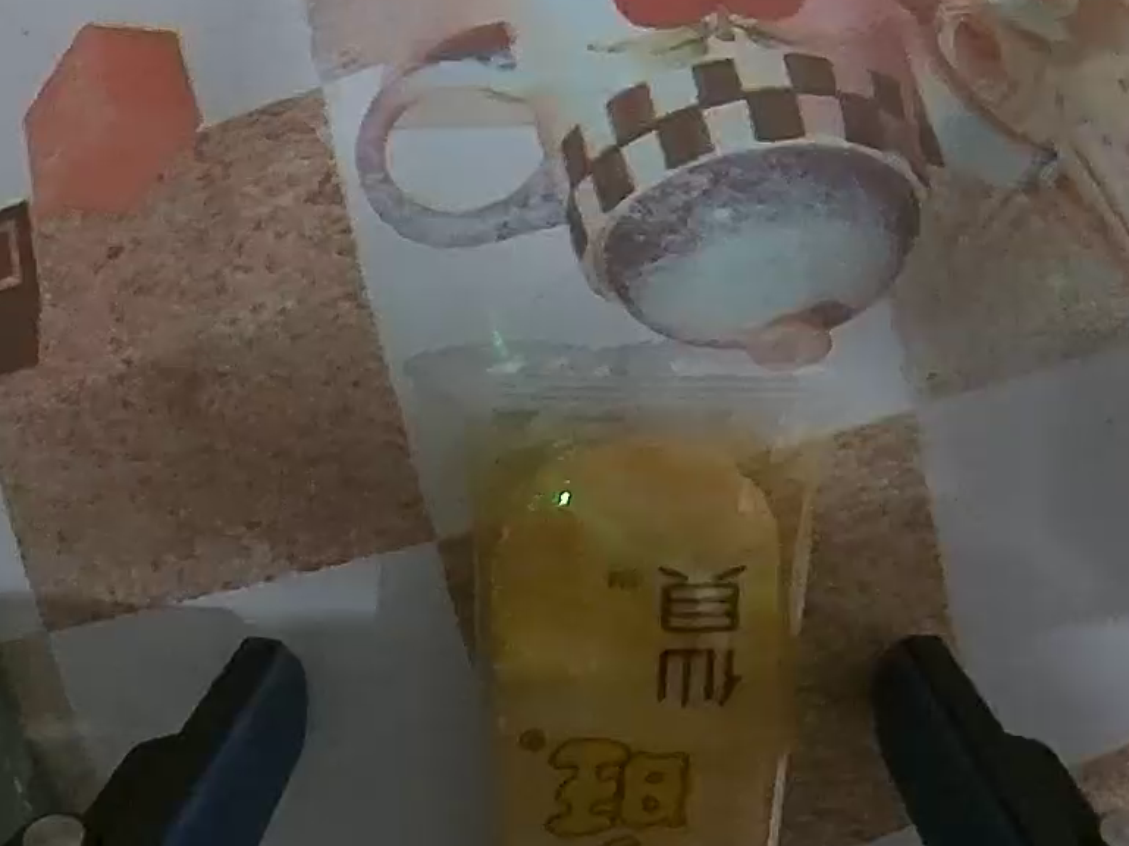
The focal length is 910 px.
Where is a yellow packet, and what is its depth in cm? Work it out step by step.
Position in the image: (639, 557)
Edges: (490, 683), (793, 706)
Size in pixels = sqrt((793 - 490)**2 + (706 - 683)**2) = 304 px
Physical size ~ 4.0 cm
Depth = focal length * physical size / size in pixels = 910 * 4.0 / 304 = 12.0 cm
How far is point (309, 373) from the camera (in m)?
0.119
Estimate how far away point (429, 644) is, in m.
0.121
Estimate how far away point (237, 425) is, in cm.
11.9
